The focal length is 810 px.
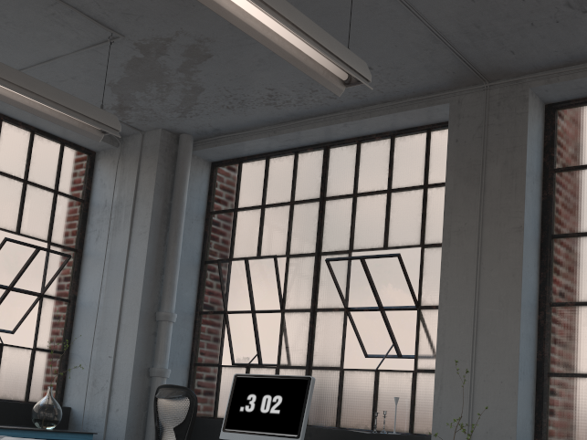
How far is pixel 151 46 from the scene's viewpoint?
5419 mm

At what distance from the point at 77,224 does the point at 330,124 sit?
2.48 metres

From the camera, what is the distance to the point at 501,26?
4789 millimetres

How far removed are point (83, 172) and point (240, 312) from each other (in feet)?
6.32

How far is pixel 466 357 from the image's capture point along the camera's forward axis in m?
5.08

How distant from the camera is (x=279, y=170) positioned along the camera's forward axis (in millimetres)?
6870

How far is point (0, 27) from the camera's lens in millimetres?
5359

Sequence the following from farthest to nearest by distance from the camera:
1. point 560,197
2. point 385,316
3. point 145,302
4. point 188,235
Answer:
point 188,235 → point 145,302 → point 385,316 → point 560,197

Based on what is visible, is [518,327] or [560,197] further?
[560,197]

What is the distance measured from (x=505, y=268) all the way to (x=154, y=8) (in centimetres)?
267

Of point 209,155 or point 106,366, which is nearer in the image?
point 106,366

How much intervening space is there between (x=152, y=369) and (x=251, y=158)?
199 cm

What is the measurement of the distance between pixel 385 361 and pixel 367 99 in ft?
100.0

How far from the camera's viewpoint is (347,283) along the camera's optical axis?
19.5 feet

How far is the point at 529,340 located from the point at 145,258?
3144 millimetres

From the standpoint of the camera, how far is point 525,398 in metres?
4.91

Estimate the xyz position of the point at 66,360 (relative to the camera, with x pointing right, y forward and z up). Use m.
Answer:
(-1.94, 6.85, -1.20)

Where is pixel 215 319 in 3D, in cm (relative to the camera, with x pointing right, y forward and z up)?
(-66, 688, -85)

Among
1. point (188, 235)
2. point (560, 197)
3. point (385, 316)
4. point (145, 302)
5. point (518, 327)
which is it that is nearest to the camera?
point (518, 327)

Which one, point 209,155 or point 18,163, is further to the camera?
point 209,155

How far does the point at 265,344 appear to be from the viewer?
661 cm

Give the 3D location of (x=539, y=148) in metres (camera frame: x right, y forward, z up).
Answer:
(1.62, 5.39, 0.47)

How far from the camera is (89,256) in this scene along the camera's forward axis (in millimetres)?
7040
